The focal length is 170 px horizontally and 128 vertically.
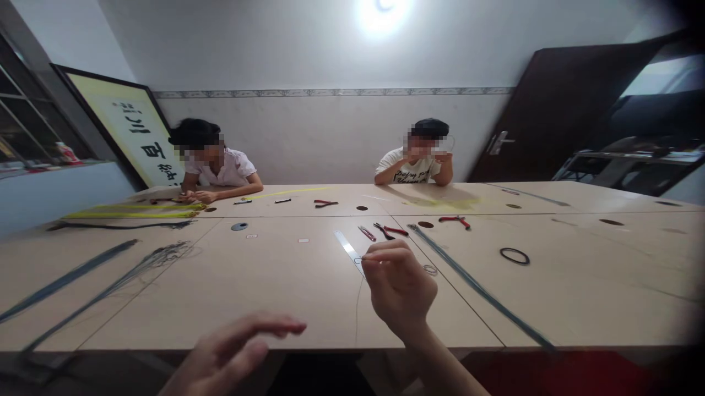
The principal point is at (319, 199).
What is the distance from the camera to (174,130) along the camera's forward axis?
2.729 feet

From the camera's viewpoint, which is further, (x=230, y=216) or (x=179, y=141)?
(x=179, y=141)

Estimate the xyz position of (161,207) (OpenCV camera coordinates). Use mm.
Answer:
(-837, 59, 919)

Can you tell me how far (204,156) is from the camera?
0.94 meters

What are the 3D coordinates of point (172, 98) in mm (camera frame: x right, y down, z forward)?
(-1435, -1304, 1695)

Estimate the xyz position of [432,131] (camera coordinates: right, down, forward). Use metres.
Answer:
(0.644, -0.510, 0.988)

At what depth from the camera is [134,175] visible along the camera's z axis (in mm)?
1726

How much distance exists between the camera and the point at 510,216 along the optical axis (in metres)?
0.74

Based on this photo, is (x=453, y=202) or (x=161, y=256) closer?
(x=161, y=256)

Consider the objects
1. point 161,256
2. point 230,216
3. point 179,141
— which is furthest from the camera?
point 179,141

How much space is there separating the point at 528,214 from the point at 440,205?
0.36 meters

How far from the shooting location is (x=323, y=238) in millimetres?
589

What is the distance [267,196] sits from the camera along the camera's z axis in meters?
1.01

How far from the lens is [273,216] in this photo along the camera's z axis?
0.76 metres

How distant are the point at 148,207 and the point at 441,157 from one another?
1582 millimetres

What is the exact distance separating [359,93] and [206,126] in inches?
61.76

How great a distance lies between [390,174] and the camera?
3.702 ft

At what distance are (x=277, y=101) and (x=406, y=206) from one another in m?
1.89

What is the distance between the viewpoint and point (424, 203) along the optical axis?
2.821ft

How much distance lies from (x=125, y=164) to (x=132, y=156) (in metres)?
0.13

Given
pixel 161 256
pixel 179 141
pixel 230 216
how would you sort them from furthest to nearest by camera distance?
1. pixel 179 141
2. pixel 230 216
3. pixel 161 256

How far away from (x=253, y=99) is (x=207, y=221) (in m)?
1.80

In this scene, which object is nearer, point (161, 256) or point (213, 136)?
point (161, 256)
